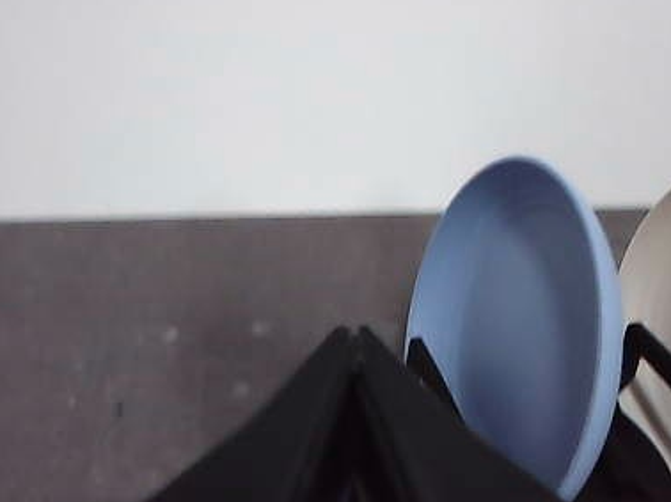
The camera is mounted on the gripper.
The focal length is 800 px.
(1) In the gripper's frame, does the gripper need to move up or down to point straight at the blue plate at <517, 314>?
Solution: down
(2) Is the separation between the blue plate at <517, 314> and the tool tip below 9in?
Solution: no
